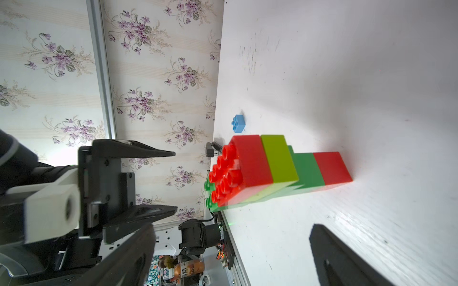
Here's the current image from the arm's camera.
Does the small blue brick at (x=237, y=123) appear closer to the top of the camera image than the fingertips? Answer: Yep.
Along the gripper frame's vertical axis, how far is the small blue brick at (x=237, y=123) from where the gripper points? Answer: The gripper should go 2.0 inches down.
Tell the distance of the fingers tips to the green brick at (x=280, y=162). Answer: That's about 2.1 inches.
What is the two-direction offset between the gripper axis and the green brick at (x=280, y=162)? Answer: Move the gripper 1.3 inches right and 1.1 inches up.
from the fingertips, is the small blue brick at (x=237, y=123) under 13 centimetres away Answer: nope
